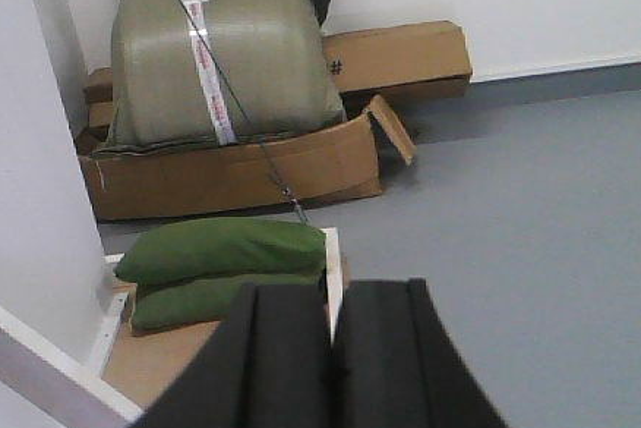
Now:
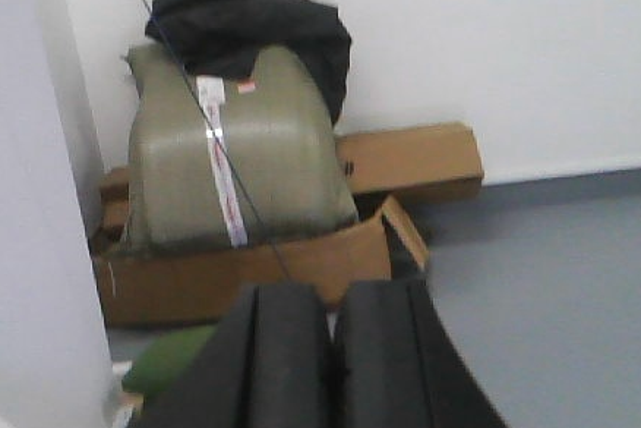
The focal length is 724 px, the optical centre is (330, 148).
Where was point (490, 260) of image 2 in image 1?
[476, 157]
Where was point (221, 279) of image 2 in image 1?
[210, 178]
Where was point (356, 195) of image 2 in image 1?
[343, 94]
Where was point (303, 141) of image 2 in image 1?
[289, 40]
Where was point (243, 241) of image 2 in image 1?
[231, 139]
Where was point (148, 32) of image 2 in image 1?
out of view
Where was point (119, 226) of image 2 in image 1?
[105, 126]
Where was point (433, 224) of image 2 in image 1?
[420, 121]
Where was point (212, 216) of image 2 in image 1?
[199, 115]
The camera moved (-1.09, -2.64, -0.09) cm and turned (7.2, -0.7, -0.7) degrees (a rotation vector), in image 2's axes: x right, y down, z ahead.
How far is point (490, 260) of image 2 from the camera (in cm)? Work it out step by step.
In image 1: (476, 157)
Lens distortion: small
Corrected for the turn = (476, 157) rotated by (-7.2, 0.7, 0.7) degrees = (486, 251)
Disparity in y = 251 − 260 = -9 px, too small to triangulate
Estimated depth ≈ 223.3 cm
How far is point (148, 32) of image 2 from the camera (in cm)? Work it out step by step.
In image 1: out of view, so can't triangulate
Estimated depth ≈ 217.7 cm
